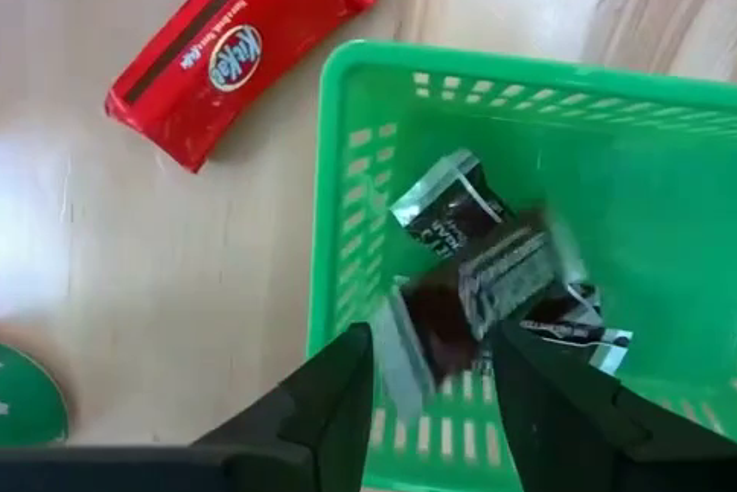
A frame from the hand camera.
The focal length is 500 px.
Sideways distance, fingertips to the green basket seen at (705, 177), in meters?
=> Best guess: 0.088 meters to the right.
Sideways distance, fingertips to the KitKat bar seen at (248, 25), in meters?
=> Best guess: 0.049 meters to the left.
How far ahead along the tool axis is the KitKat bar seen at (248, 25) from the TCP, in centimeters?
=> That'd be 5.4 centimeters.
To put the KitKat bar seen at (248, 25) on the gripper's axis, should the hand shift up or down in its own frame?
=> The gripper should go up.
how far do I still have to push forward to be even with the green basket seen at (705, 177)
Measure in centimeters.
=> Close to 5.6 centimeters.
